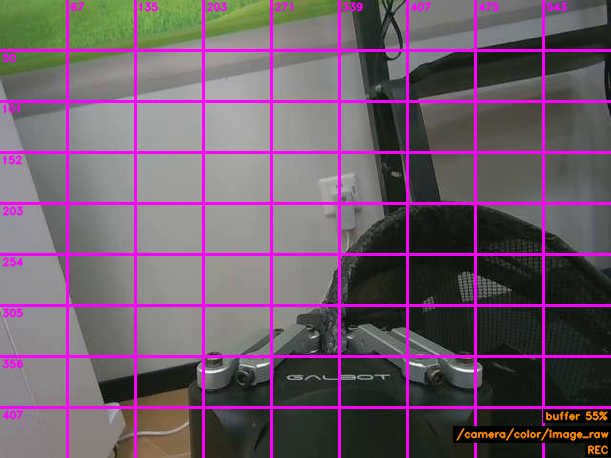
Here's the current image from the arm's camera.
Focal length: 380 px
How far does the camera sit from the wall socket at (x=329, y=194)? Looks like 84.6 centimetres.
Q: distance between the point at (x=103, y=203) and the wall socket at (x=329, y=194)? Roughly 50.2 centimetres.
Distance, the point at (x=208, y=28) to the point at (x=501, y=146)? About 69.7 centimetres.
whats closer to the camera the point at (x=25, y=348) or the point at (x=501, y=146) Looks like the point at (x=25, y=348).
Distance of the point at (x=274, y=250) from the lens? The point at (x=274, y=250) sits about 87.0 centimetres away.
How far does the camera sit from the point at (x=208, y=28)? Close to 77.8 centimetres.
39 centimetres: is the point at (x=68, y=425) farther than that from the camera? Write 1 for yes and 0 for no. 1
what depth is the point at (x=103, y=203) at Looks like 82.8 centimetres.
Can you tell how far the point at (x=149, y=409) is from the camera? 84.4 centimetres.
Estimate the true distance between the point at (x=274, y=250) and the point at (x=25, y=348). Just about 49.4 centimetres.
